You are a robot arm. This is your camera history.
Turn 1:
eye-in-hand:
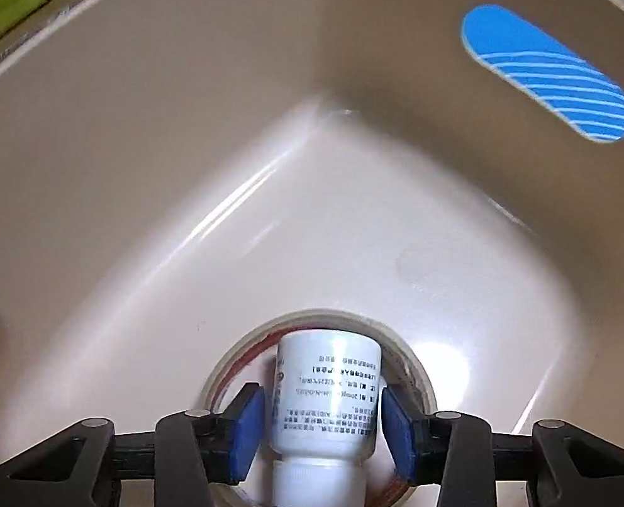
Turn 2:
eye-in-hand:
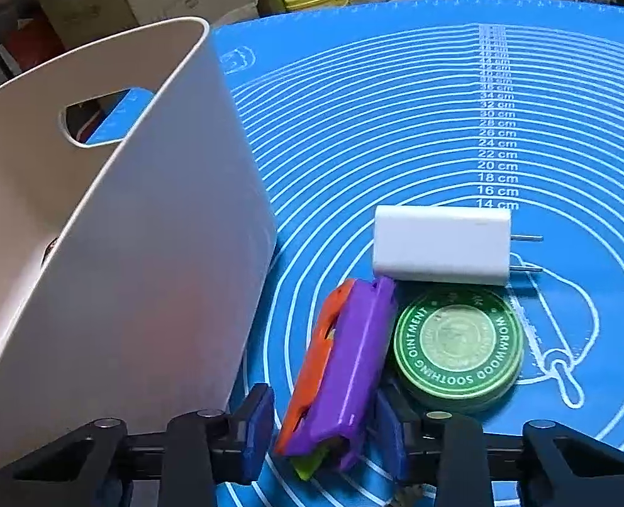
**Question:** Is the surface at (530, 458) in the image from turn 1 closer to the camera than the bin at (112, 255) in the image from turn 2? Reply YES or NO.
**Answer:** YES

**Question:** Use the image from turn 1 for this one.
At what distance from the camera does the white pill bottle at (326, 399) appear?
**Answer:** About 13.6 cm

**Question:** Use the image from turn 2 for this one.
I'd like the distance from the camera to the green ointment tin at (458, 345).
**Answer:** About 15.9 cm

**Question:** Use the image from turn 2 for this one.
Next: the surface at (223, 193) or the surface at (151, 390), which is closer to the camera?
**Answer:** The surface at (151, 390)

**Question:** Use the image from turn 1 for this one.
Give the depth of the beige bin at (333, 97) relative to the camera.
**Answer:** About 23.0 cm

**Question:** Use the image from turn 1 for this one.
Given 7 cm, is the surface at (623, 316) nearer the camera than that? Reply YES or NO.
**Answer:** NO

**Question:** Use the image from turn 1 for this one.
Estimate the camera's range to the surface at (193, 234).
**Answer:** About 20.5 cm

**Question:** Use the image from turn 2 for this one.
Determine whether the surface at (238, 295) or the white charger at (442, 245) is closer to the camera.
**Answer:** The white charger at (442, 245)

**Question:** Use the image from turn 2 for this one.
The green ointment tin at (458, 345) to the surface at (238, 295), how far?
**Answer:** About 8.8 cm

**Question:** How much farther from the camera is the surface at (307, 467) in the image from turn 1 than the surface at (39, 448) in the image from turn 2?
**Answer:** 5.2 cm

